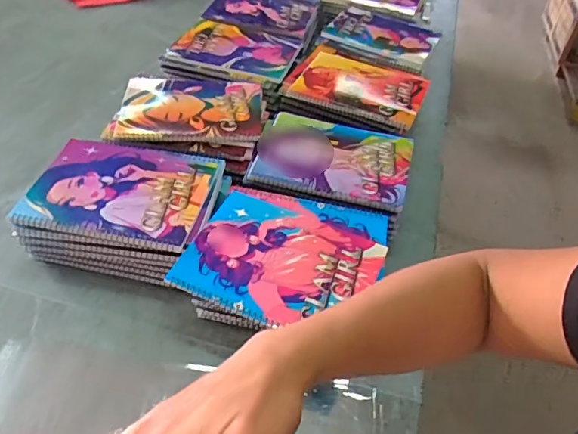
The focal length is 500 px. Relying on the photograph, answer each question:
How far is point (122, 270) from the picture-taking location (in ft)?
1.949

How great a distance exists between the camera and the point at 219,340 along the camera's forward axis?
0.558 metres

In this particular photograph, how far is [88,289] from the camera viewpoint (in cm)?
58.9

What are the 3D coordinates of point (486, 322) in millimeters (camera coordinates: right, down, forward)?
(143, 76, 358)

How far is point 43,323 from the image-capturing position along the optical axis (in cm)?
55.4

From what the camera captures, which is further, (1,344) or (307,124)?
(307,124)

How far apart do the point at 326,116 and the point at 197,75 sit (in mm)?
226

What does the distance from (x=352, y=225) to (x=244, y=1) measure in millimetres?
634

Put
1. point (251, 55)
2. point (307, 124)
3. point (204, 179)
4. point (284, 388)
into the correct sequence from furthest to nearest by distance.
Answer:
point (251, 55), point (307, 124), point (204, 179), point (284, 388)

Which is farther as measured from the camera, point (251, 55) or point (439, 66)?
point (439, 66)

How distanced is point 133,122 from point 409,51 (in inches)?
21.27

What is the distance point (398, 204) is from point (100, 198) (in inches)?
14.17

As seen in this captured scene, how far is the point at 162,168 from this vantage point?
0.630 meters

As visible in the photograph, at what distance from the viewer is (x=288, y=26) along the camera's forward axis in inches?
38.60

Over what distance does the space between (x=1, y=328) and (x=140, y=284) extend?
149 mm

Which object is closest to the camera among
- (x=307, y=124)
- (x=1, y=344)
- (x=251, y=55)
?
(x=1, y=344)

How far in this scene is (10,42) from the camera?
3.019 feet

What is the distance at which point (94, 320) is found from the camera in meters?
0.557

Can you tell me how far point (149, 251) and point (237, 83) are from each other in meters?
0.350

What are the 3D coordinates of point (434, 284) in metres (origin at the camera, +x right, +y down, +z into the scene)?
(0.099, 0.046, 0.340)

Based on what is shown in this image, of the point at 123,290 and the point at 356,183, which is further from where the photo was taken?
the point at 356,183

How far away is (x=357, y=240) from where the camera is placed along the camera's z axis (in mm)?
564

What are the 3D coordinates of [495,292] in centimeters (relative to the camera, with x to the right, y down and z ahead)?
(14.7, 5.4, 35.4)
